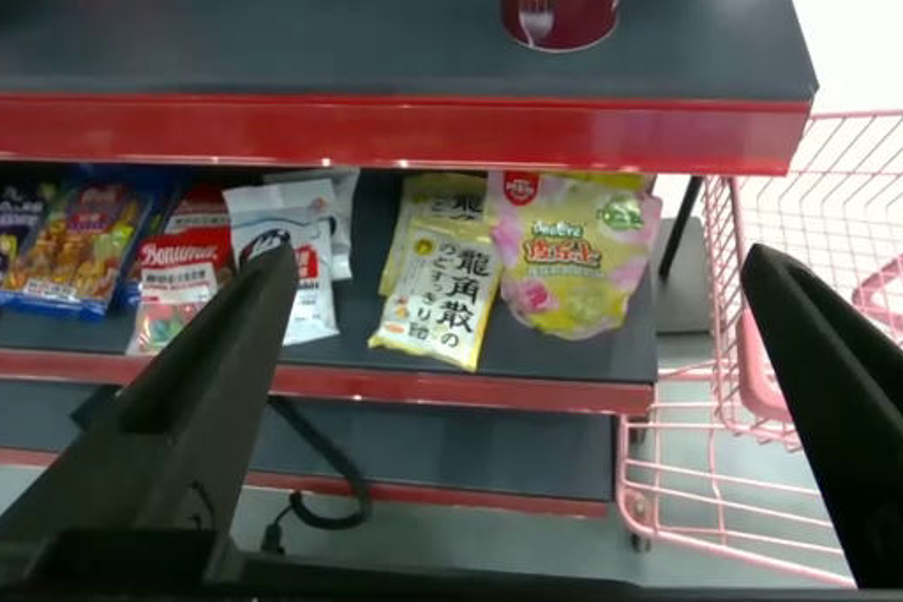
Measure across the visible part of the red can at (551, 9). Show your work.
Physical size ~ 6.0 cm
Edges: (501, 9), (618, 9)
Apparent size = 618 - 501 = 117 px
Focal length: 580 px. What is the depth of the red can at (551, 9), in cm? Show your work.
Distance from the camera = focal length * physical size / apparent size = 580 * 6.0 / 117 = 29.7 cm
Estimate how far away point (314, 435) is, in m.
1.060
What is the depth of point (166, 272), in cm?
73.8
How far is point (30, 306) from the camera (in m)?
0.749
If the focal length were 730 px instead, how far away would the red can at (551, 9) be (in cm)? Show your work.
Distance from the camera = focal length * physical size / apparent size = 730 * 6.0 / 117 = 37.4 cm
